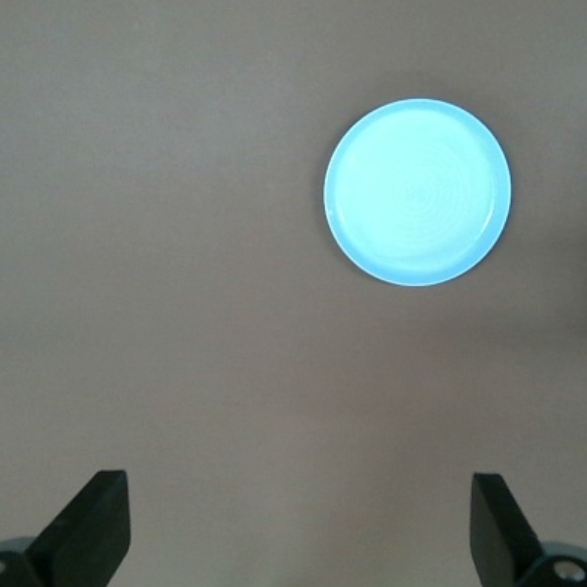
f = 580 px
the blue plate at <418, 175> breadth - 18.4 cm
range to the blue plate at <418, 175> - 58.9 cm
